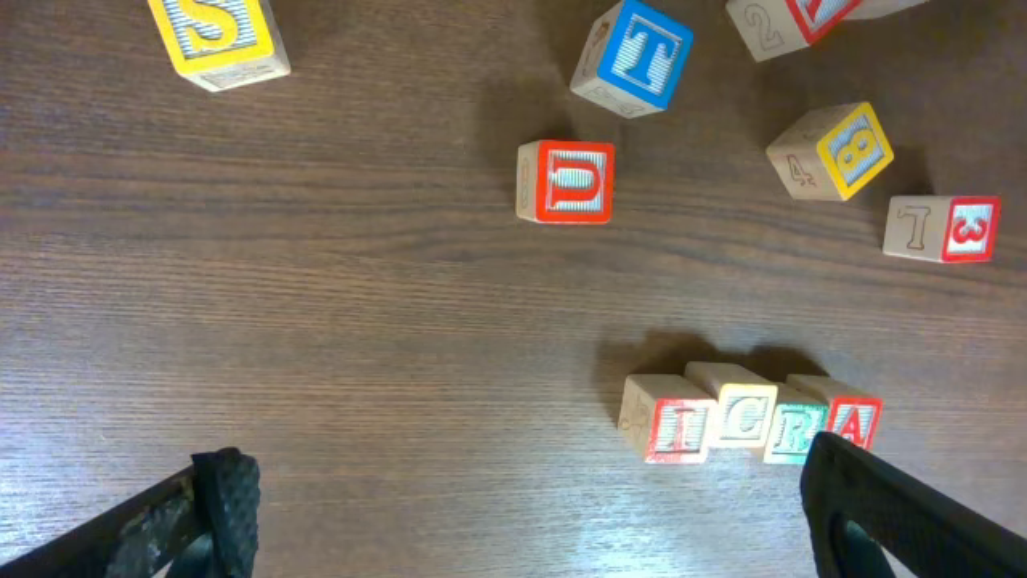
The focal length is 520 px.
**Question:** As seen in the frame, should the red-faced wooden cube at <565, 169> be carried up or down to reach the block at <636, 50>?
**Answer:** Up.

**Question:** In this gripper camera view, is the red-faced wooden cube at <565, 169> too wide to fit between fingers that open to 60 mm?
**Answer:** Nope.

